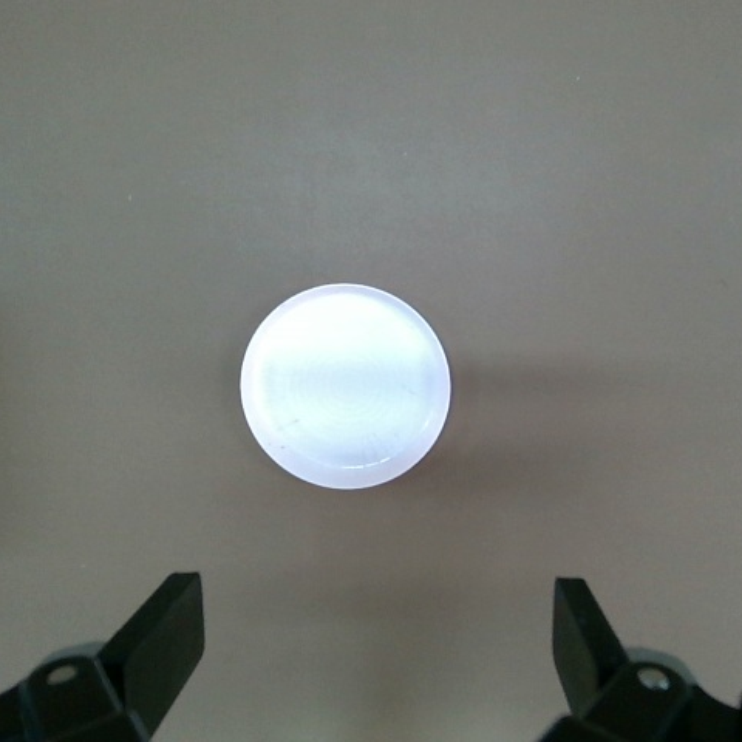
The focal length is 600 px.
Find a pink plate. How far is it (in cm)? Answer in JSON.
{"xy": [345, 385], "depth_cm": 53.9}
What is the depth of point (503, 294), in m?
0.53
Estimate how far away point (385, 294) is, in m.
0.52
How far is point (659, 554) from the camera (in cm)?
57.5
